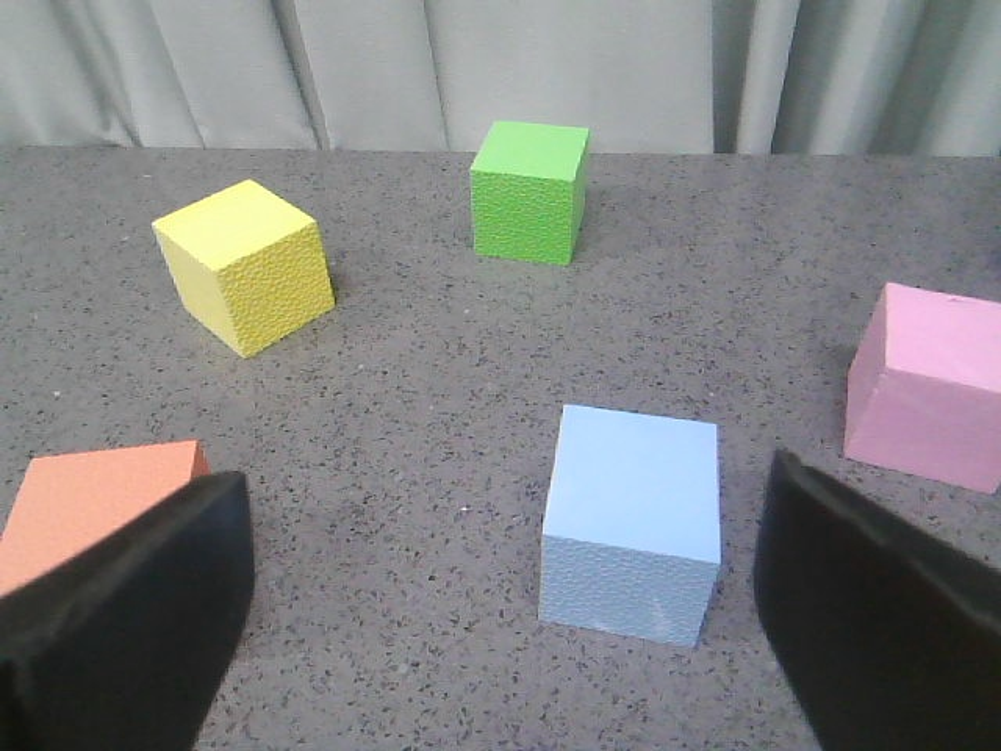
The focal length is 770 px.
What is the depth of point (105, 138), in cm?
58.7
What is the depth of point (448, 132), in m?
0.577
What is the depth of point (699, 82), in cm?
53.5
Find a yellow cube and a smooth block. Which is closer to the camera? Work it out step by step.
Yellow cube: at (244, 257), depth ~ 38.2 cm
Smooth block: at (923, 418), depth ~ 32.6 cm
Comparison: 32.6 < 38.2
Closer to the camera: smooth block
